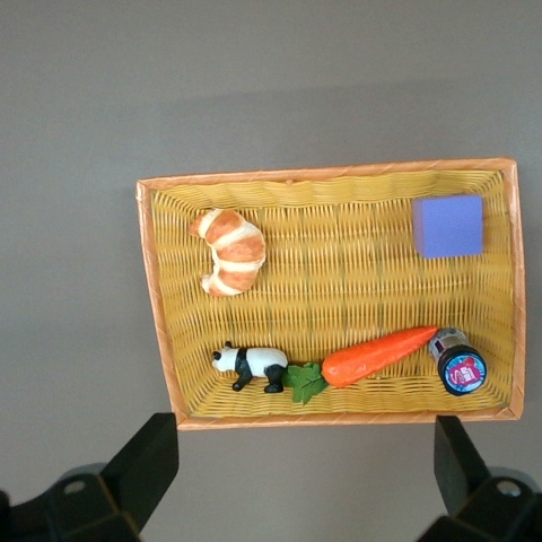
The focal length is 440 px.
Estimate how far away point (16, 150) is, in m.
0.516
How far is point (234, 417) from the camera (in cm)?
50.7
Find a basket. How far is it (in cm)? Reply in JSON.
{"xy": [343, 281], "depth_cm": 52.4}
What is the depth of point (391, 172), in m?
0.445
